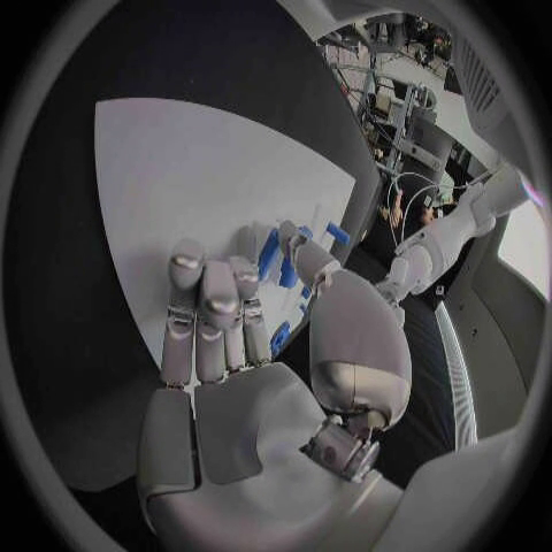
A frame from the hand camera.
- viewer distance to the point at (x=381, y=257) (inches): 96
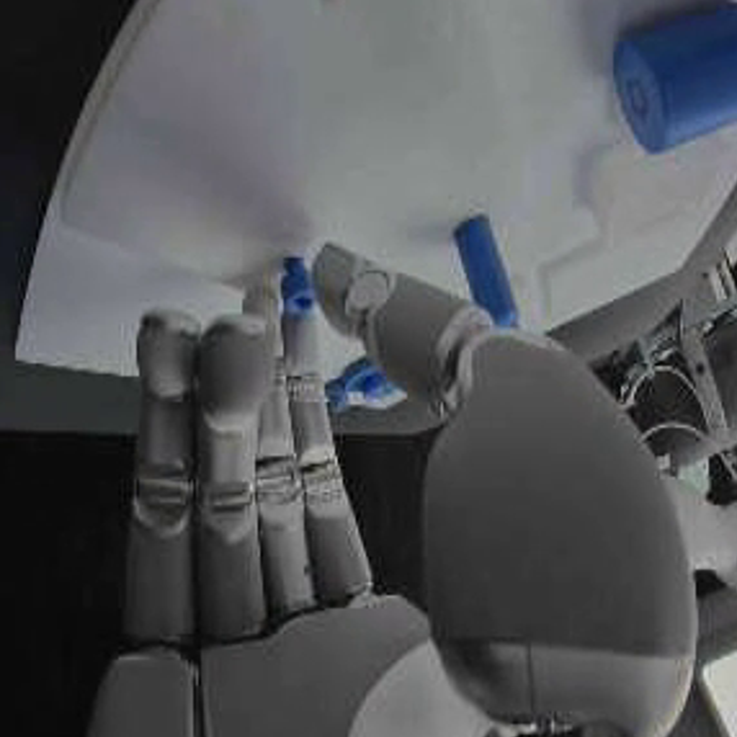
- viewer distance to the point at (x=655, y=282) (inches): 12
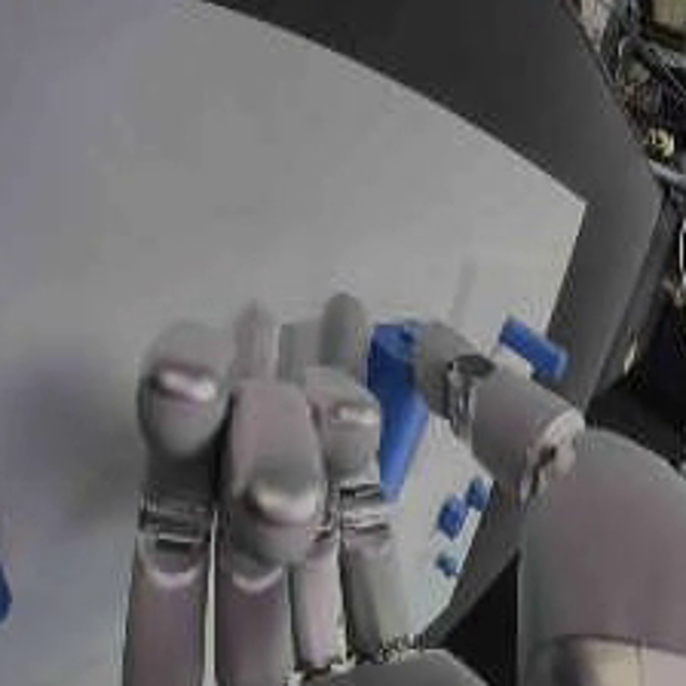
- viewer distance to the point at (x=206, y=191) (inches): 4
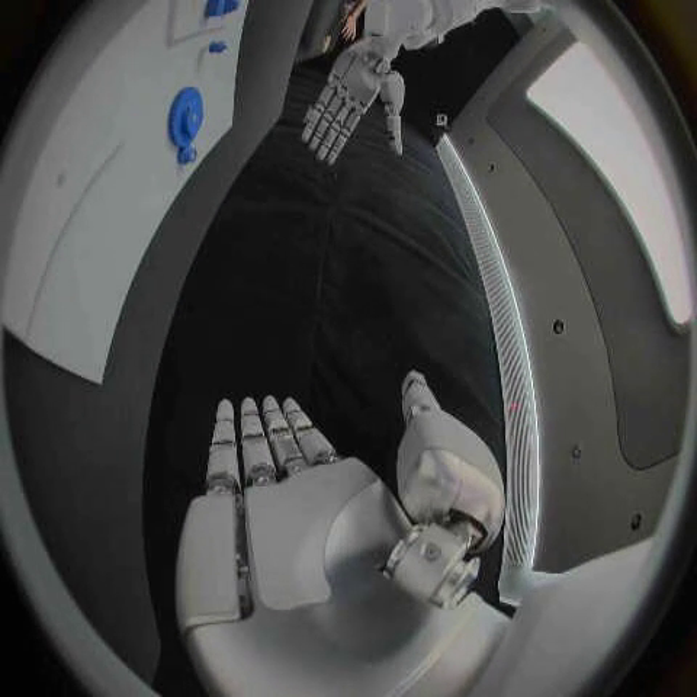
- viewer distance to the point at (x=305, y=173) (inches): 36
